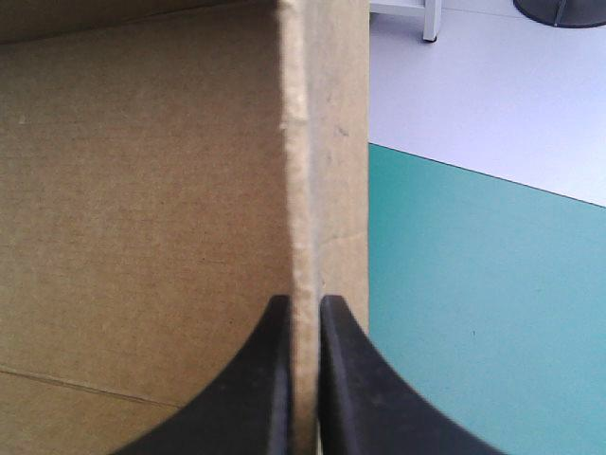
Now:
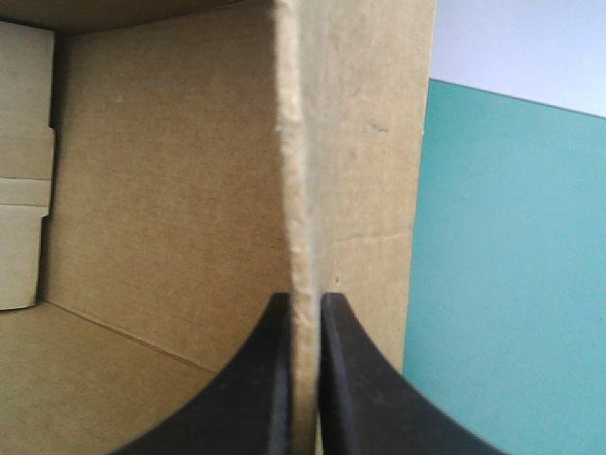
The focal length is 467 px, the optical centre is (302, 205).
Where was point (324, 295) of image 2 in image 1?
moved
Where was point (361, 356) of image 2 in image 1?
on the gripper
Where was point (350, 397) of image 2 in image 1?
on the gripper
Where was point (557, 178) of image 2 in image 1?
[440, 221]
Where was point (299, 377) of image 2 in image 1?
moved
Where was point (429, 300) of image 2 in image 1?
hidden
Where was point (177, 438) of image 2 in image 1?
on the gripper
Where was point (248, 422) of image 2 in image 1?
on the gripper
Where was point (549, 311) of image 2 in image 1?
[424, 321]
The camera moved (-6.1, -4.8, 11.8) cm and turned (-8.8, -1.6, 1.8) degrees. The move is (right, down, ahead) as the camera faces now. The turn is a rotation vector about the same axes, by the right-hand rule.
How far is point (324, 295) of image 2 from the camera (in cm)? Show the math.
In image 1: it moved, so can't triangulate
Depth by eye: about 11.4 cm
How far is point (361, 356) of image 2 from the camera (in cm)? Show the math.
In image 1: it moves with the camera, so can't triangulate
Depth by eye: about 8.8 cm
